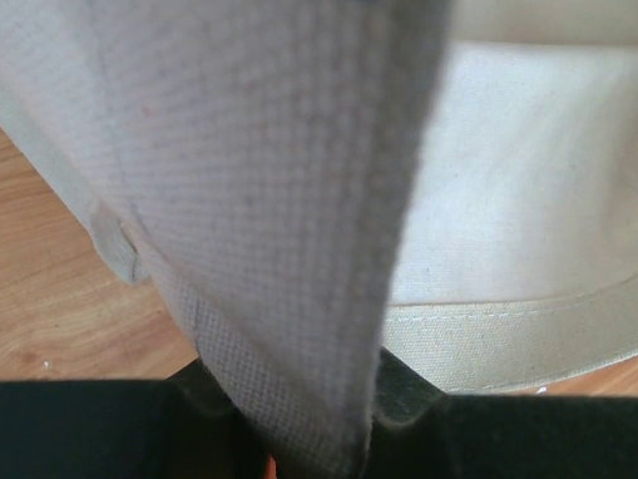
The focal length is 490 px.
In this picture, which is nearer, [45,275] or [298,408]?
[298,408]

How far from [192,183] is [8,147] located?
0.521ft

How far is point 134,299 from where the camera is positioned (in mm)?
208

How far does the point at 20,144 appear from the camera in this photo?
18.9cm

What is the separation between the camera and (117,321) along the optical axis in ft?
0.68

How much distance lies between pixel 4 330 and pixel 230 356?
0.16m

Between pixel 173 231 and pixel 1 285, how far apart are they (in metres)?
0.15

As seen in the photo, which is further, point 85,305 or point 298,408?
point 85,305

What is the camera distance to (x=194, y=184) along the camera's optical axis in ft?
0.25

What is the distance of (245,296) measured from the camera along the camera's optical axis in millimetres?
76

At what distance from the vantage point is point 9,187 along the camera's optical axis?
19.3 centimetres

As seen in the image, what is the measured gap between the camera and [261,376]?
0.08 m

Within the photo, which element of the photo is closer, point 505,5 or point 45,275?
point 45,275

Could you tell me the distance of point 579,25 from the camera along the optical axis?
23.3cm

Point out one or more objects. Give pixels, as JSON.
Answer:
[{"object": "beige cloth", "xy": [280, 191]}]

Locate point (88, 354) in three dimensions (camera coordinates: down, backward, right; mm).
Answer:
(49, -205, -98)

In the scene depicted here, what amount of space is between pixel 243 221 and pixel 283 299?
0.49 inches

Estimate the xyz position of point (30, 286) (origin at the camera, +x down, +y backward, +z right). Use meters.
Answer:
(0.019, -0.198, -0.119)
